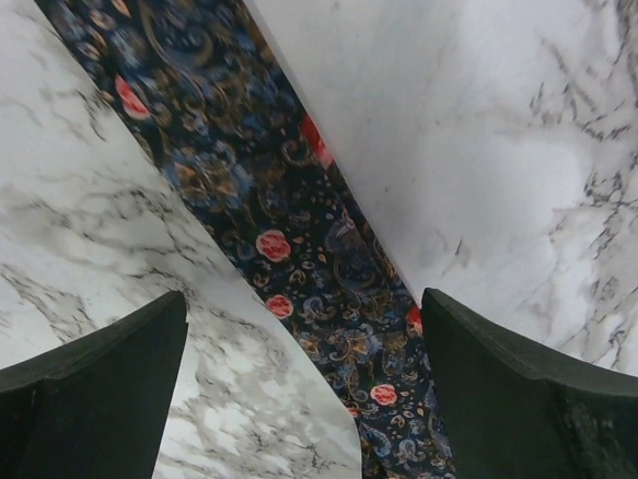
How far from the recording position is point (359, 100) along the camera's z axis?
12.3cm

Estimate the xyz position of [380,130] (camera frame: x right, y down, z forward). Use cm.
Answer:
(1.8, -3.3, 12.9)

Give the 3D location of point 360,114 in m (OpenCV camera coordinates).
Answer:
(0.012, -0.037, 0.125)

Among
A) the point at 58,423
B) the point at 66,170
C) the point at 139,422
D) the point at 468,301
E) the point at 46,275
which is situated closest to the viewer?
the point at 58,423

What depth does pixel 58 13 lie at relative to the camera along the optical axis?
0.322ft

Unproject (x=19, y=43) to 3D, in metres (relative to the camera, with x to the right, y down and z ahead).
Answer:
(-0.076, -0.050, 0.108)

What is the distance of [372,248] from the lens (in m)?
0.15

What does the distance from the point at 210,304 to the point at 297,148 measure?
0.08 m

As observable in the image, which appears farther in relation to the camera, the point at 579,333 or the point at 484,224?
the point at 579,333

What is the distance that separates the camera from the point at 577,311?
187 mm

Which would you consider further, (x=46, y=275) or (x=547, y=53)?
(x=46, y=275)

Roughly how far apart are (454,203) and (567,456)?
9.7cm

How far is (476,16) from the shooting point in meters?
0.11

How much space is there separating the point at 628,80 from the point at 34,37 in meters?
0.16

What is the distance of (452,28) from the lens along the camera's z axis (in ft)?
0.37

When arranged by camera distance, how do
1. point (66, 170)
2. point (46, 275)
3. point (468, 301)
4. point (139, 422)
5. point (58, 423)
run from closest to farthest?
point (58, 423) → point (139, 422) → point (66, 170) → point (46, 275) → point (468, 301)

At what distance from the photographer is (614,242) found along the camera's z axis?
0.537ft

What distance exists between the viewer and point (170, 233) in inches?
5.75

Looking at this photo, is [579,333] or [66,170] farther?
[579,333]

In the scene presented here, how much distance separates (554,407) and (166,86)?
0.348ft

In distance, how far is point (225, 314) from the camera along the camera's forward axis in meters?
0.17

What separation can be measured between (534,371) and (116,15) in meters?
0.12

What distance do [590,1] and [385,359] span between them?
0.13m
